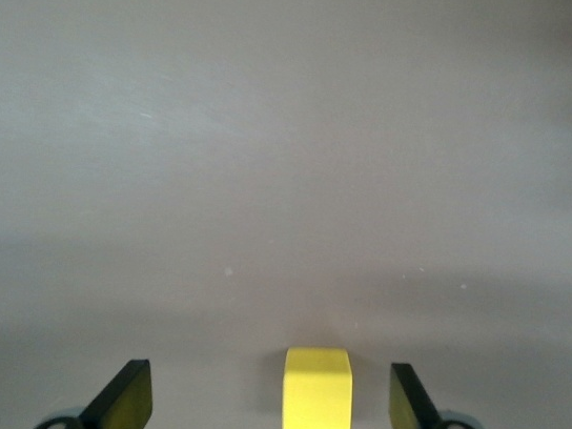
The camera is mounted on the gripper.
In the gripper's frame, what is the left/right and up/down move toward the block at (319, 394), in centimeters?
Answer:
Right by 2.5 centimeters; down by 7.9 centimeters.
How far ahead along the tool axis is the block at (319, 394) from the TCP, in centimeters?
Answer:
12.3 centimeters.
